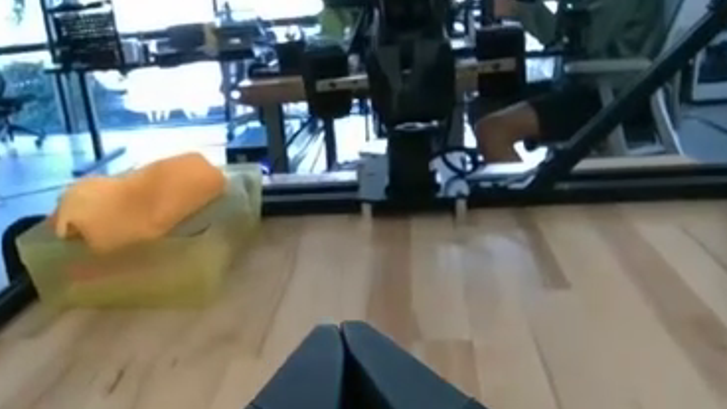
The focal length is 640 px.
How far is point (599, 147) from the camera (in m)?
0.788
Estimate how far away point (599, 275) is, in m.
0.544
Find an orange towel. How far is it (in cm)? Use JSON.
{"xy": [119, 212], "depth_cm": 56.3}
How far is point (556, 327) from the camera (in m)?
0.474
